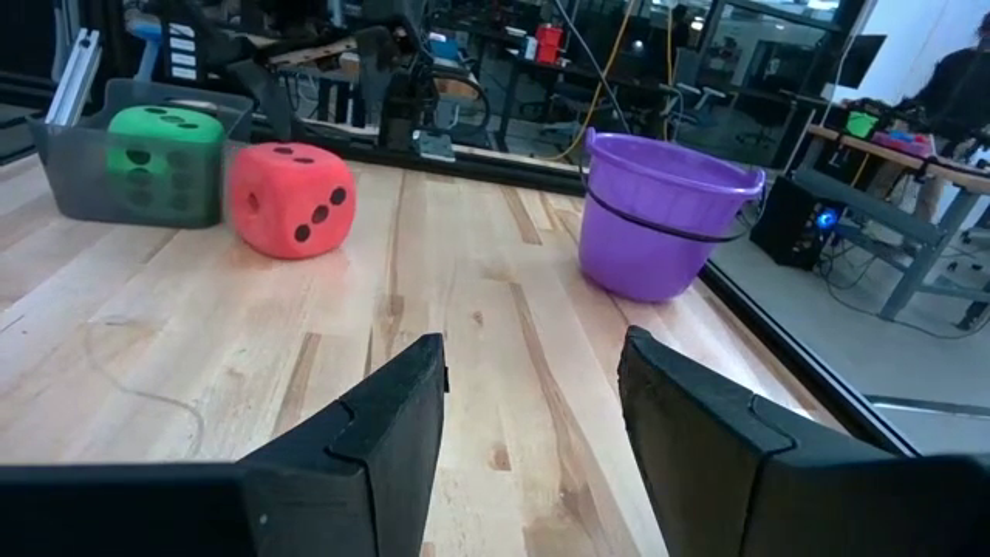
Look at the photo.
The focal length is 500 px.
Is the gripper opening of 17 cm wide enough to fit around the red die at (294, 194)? yes
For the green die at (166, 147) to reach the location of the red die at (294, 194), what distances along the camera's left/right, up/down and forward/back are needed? 10.1 cm to the right / 3.6 cm down / 1.0 cm forward
